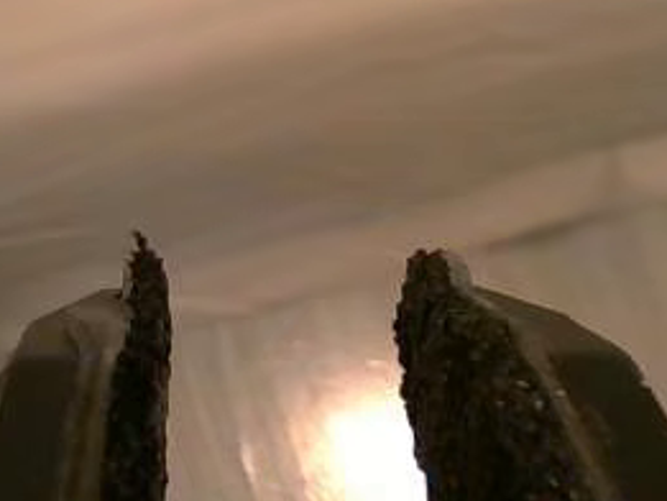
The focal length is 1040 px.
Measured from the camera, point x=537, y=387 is 7.7cm away.
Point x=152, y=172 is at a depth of 28.6cm.
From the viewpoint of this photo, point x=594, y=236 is 69.9cm away.
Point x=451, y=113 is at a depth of 31.9cm.
